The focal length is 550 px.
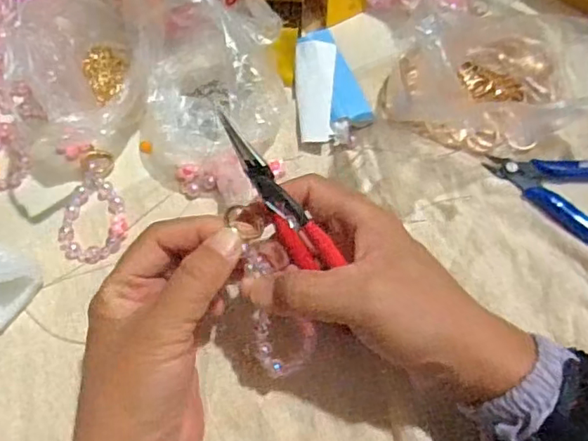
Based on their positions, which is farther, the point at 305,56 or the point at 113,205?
the point at 305,56

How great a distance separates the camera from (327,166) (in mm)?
384

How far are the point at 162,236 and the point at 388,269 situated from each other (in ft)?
0.374

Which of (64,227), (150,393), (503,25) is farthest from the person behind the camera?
(503,25)

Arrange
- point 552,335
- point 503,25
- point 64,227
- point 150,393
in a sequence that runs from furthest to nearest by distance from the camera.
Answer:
1. point 503,25
2. point 64,227
3. point 552,335
4. point 150,393

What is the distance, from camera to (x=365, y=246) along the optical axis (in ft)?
0.901

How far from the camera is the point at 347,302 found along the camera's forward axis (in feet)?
0.836

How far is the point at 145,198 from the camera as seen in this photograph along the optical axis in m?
0.374

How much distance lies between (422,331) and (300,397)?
10.4 cm

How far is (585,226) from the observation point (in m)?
0.352

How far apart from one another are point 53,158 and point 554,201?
0.344 metres

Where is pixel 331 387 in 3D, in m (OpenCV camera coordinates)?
(0.021, 0.095, 0.321)

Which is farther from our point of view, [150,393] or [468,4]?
[468,4]

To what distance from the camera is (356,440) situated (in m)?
0.316

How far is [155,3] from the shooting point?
0.371 m

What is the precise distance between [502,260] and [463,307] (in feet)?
0.346

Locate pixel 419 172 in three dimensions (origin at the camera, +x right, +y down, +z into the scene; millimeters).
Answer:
(86, -33, 380)

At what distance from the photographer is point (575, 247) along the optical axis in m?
0.354

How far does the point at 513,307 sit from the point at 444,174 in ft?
0.317

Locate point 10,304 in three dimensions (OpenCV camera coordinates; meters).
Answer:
(-0.174, 0.051, 0.340)

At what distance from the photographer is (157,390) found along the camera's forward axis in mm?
244

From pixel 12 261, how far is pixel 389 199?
235 millimetres

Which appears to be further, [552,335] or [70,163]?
[70,163]
